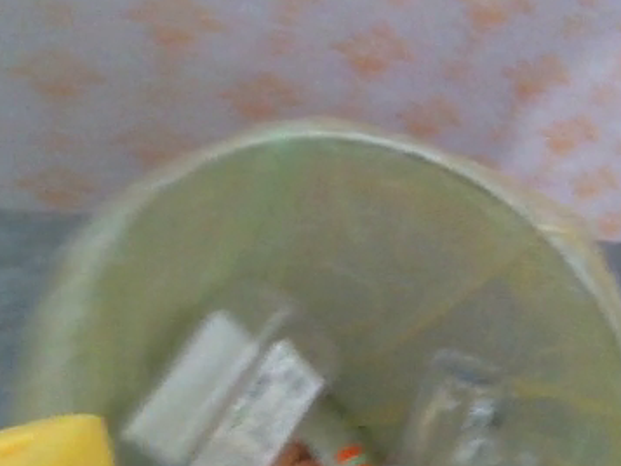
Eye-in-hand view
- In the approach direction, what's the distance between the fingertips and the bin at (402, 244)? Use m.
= 0.267
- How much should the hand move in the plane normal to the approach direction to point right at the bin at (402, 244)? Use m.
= 0.005 to the right and 0.133 down
